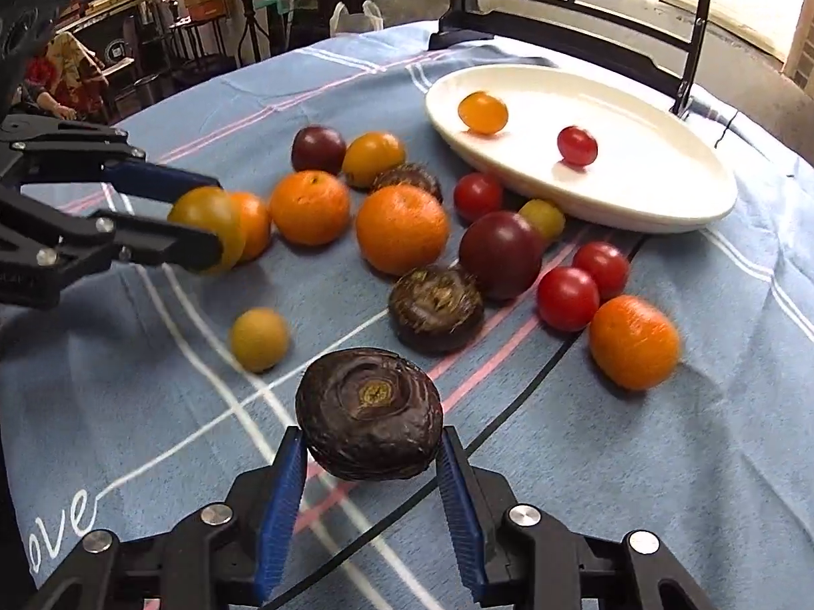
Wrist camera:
Now find how far the dark wrinkled passion fruit near x=367, y=411 is from the white plate near x=653, y=176. Measure in metres.
approximately 0.298 metres
Please report the distance between the lens and the red tomato near x=568, y=297. Measure in metres.
approximately 0.164 metres
In this image, which is closer: the dark wrinkled passion fruit near x=367, y=411 or the small yellow fruit near x=256, y=335?
the dark wrinkled passion fruit
Estimate the small yellow fruit near x=256, y=335's real width, not how big it looks in the image. Measure in metres.
approximately 0.026 metres
What's the depth to the white plate, in metres?
approximately 0.250 metres
How broad is the dark wrinkled passion fruit near x=367, y=411, in metres?
approximately 0.042 metres
